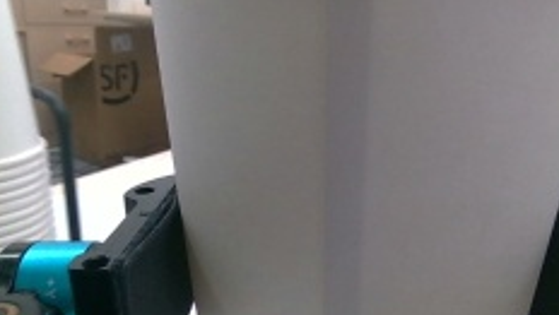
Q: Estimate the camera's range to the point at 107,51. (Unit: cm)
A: Roughly 253.9 cm
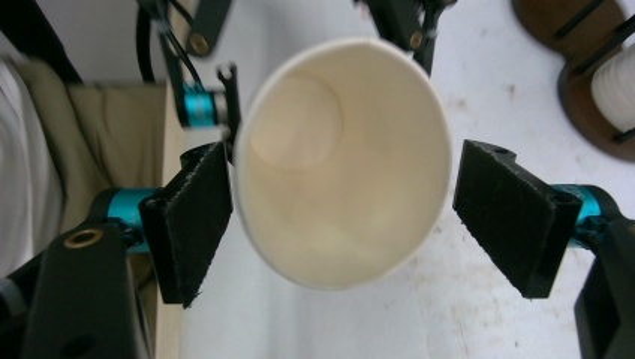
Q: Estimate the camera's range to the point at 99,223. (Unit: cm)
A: Roughly 7.2 cm
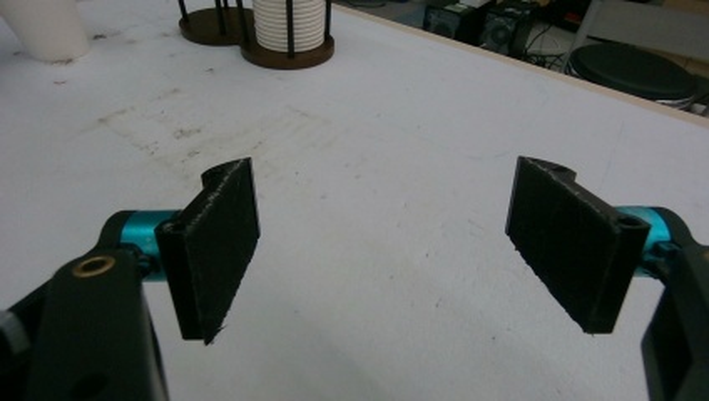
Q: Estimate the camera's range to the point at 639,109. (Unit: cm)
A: Roughly 36.1 cm
